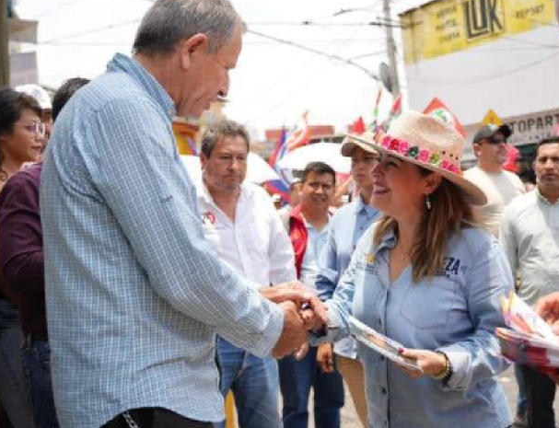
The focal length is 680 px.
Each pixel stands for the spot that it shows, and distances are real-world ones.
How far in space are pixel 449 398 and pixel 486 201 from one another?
783 millimetres

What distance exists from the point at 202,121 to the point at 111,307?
4016cm

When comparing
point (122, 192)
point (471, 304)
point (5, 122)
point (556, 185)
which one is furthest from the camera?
point (556, 185)

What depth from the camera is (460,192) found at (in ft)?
8.94

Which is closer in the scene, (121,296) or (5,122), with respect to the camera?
(121,296)

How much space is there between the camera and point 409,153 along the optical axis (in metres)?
2.67

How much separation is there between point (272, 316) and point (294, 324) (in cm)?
16

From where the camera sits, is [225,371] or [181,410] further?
[225,371]

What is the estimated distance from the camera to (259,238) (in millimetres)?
4004

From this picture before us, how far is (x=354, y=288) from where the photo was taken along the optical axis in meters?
2.94

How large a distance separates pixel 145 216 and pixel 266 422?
2.32 metres

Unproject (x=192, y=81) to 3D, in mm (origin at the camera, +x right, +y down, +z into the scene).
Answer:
(-256, -391, 2006)

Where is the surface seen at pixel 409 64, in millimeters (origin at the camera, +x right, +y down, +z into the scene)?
(4447, -5110, 23308)

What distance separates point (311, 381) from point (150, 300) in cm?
287

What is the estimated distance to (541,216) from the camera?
16.1ft

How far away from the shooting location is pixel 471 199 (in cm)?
274

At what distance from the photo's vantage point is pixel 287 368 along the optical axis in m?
4.34

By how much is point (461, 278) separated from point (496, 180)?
4.38 meters

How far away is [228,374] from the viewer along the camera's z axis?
367cm

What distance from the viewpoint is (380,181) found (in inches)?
110

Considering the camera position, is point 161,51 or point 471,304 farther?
point 471,304

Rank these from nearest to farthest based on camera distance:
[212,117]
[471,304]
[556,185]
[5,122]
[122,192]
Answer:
[122,192], [471,304], [5,122], [556,185], [212,117]

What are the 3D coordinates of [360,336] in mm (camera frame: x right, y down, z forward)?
(286, 432, 2403)
